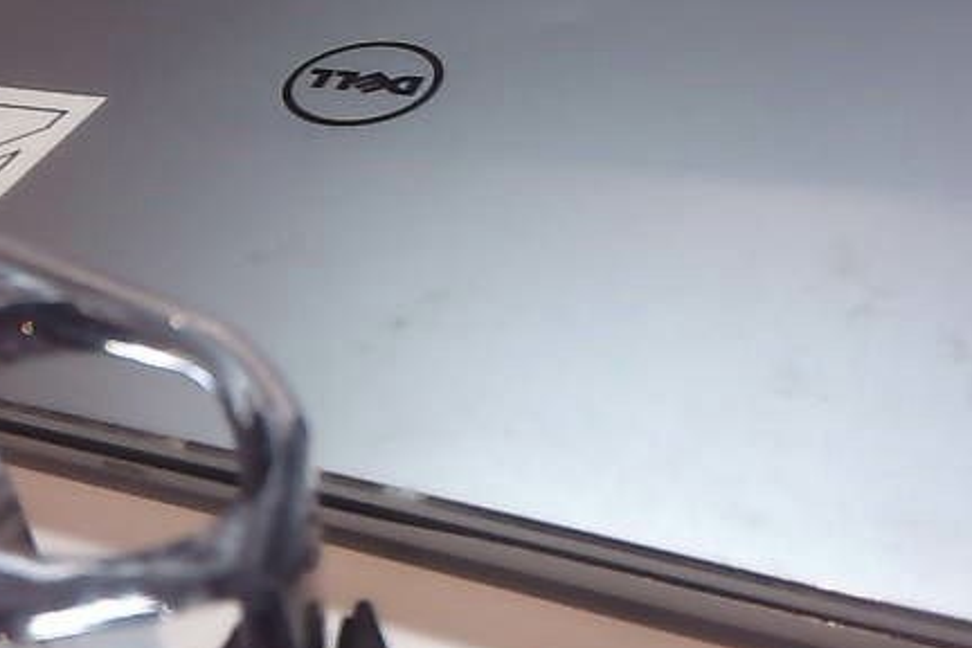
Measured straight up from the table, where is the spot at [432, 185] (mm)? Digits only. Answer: 20
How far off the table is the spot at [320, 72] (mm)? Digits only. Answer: 21
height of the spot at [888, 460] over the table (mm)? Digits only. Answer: 19
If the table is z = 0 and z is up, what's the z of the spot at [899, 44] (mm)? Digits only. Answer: 20
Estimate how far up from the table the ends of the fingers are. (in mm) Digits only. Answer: 57
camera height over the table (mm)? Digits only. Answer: 144
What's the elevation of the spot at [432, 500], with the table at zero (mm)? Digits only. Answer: 18
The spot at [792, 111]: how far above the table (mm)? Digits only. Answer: 20
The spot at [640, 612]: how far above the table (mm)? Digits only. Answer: 0
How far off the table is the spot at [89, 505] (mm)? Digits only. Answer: 0
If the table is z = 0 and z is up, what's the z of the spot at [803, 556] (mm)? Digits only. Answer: 19
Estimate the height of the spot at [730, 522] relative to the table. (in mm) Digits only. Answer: 19
